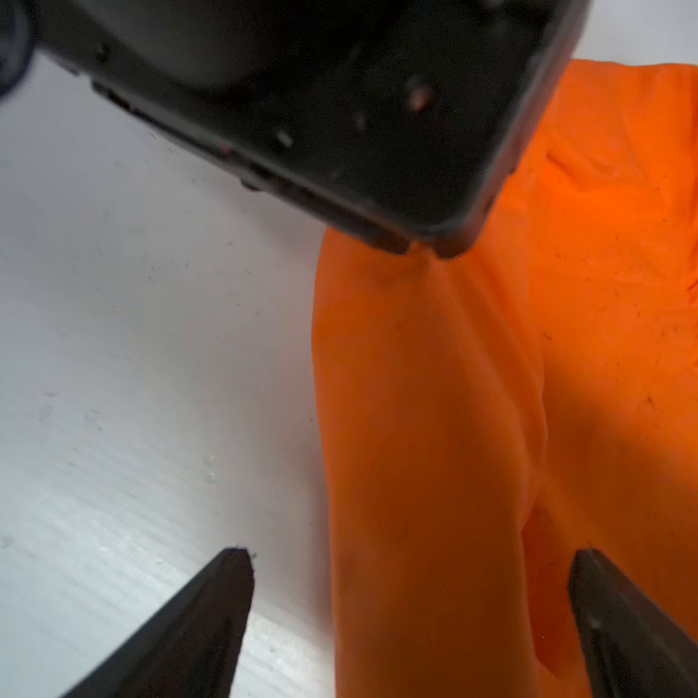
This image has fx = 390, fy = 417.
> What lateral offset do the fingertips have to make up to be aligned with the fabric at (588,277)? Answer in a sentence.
For the fingers to line up with the fabric at (588,277), the hand should shift 9.7 centimetres to the right.
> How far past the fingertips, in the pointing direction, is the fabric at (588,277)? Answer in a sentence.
Only counting the approach direction, the fabric at (588,277) is forward of the fingertip plane by 14.4 centimetres.
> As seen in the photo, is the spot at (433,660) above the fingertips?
No.
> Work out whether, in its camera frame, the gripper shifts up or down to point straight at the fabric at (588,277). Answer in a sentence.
For pointing at the fabric at (588,277), the required shift in the wrist image is up.
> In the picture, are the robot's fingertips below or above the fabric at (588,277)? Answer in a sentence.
The robot's fingertips appear below the fabric at (588,277) in the picture.
